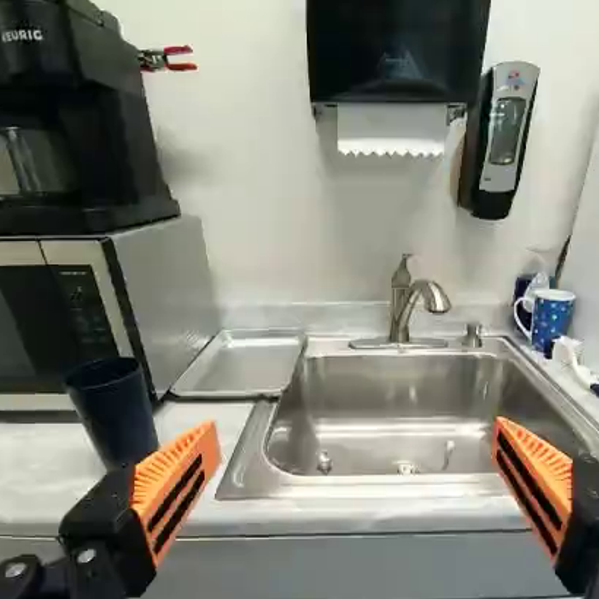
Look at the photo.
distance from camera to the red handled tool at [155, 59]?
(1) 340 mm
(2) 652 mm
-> (2)
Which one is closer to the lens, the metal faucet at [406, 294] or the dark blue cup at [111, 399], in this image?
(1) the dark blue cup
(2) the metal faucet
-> (1)
